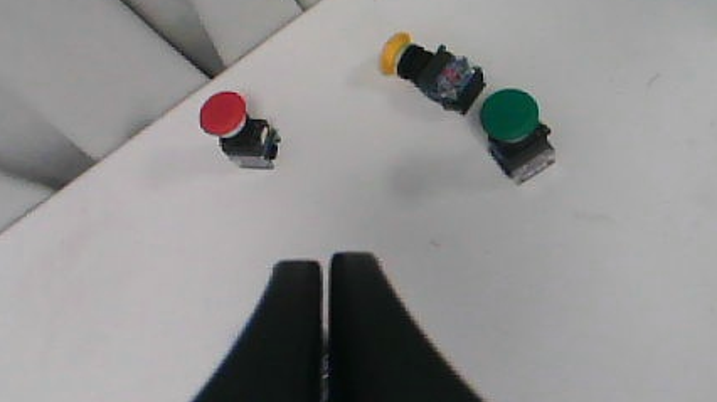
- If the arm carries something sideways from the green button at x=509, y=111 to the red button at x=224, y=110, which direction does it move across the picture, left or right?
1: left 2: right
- 1: left
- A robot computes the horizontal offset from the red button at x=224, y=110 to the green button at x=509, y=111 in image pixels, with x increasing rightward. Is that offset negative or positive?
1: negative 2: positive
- 2: positive
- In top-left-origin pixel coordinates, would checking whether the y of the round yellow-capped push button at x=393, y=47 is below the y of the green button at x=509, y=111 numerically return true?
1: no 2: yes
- 2: yes
